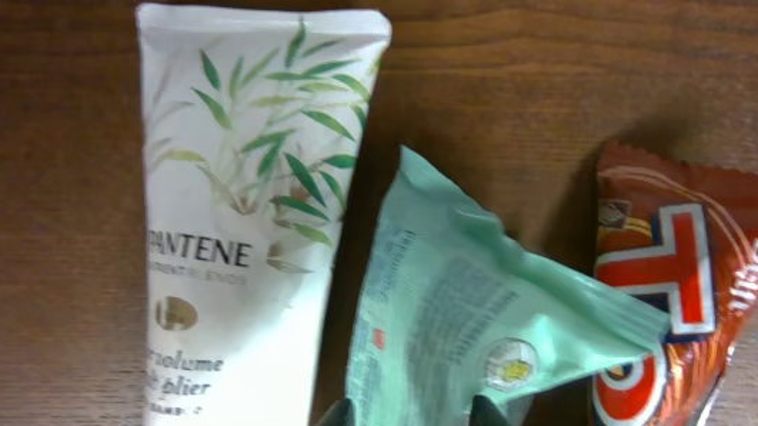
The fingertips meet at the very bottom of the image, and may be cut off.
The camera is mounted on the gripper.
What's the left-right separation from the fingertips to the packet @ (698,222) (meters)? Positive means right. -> +0.071
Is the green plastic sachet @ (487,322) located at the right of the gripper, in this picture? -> yes
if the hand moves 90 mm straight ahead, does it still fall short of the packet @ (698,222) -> no
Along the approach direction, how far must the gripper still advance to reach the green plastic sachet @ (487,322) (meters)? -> 0.009
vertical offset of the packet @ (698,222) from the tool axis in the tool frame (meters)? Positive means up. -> +0.030
